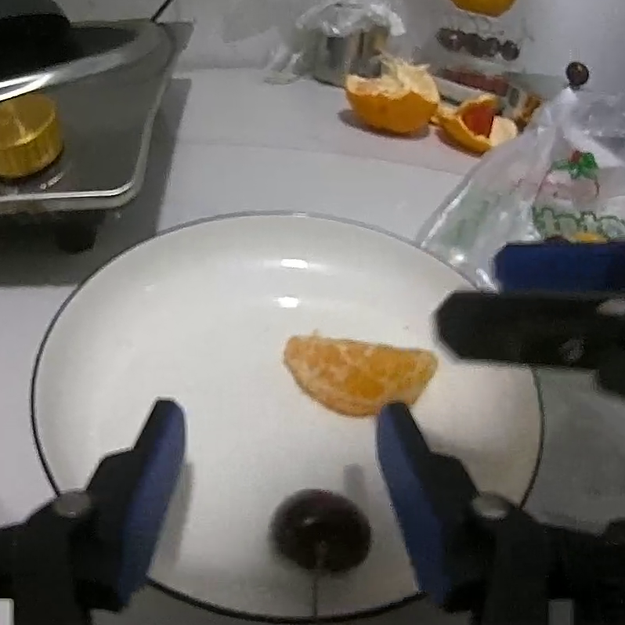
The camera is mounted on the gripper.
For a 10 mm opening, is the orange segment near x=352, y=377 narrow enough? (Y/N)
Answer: N.
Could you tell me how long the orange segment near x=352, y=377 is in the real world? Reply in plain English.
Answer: The span of the orange segment near x=352, y=377 along its longest direction is 52 mm.
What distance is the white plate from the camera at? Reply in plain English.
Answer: The range from the camera to the white plate is 211 mm.
